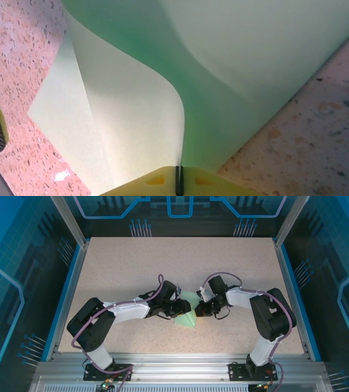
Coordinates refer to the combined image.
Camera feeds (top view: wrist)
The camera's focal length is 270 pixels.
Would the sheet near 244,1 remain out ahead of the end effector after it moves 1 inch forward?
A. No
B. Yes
A. No

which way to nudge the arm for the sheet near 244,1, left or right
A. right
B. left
A. right

